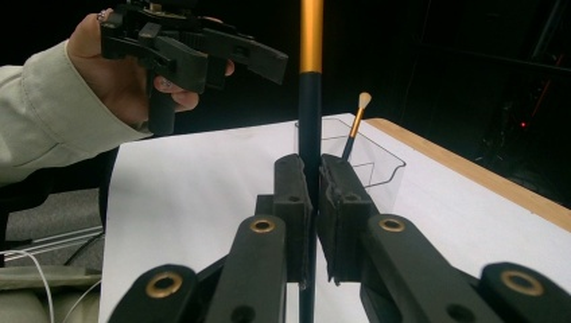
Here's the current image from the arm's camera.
I want to know how far the spot at pixel (535, 151) is from the camera. (in cm) -> 168 cm
If I'm looking through this camera, how far away is the spot at pixel (76, 242) in cm? -> 118 cm
What depth would a depth sensor at the camera report for the spot at pixel (73, 257) in cm? -> 111 cm
Compare the depth of the spot at pixel (34, 220) and the spot at pixel (303, 125). Which is farther? -> the spot at pixel (34, 220)
Distance of the spot at pixel (179, 27) from the lens in cm? -> 24 cm
What's the camera's distance to the spot at pixel (361, 194) in cm? -> 7 cm
Distance from the spot at pixel (76, 242) to the spot at pixel (34, 220) in cm? -> 30 cm
